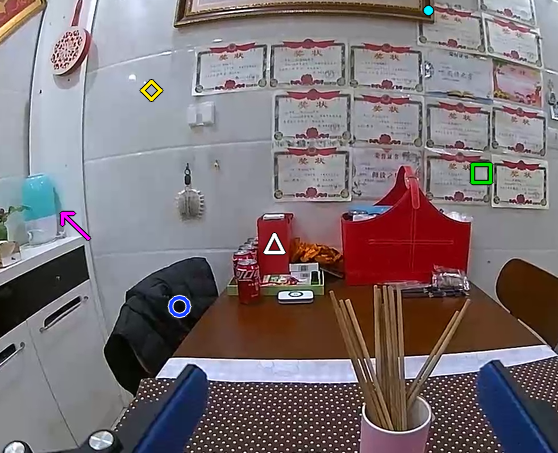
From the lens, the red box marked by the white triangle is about 114.4 cm away.
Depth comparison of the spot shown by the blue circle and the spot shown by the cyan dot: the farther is the spot shown by the cyan dot.
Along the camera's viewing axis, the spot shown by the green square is 116.0 cm out.
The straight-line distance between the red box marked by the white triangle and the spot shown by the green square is 81.8 cm.
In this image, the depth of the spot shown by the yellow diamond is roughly 125.2 cm.
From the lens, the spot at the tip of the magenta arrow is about 134.9 cm away.
